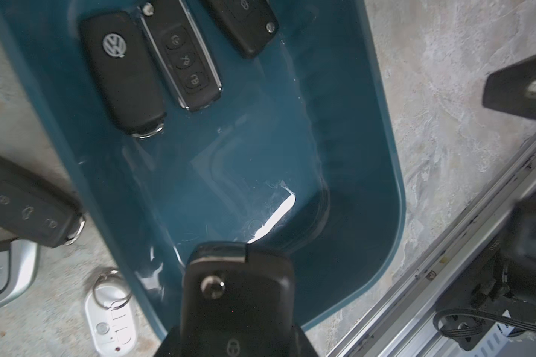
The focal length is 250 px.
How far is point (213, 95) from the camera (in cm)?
16.1
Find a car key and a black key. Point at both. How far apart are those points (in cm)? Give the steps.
Car key: pixel (2, 191), depth: about 14.4 cm
Black key: pixel (120, 61), depth: about 14.5 cm
Difference across the image: about 9.6 cm
Depth difference = 14.5 - 14.4 = 0.1 cm
Straight-line distance = sqrt(difference across the image^2 + depth difference^2) = sqrt(9.6^2 + 0.1^2) = 9.6 cm
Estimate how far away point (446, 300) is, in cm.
26.4
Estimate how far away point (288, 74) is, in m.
0.188
